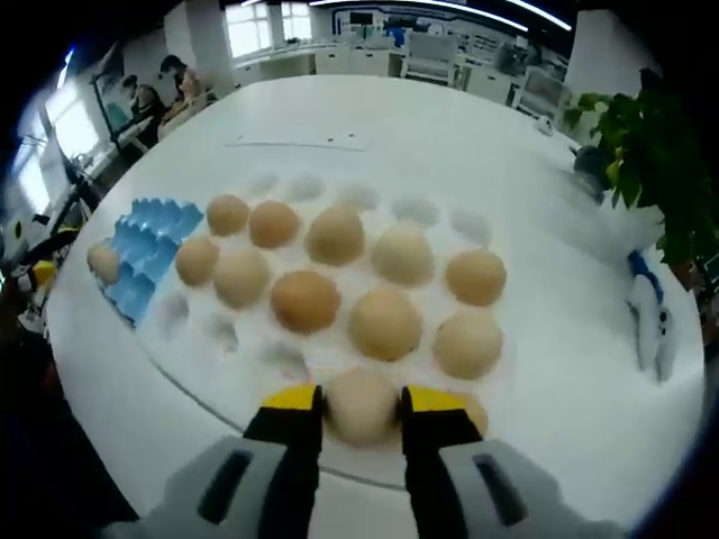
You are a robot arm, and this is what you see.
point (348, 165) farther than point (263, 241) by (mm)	108
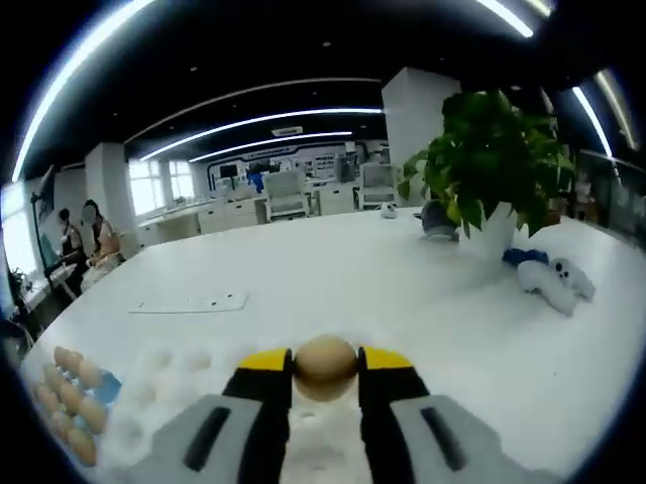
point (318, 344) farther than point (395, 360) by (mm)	28
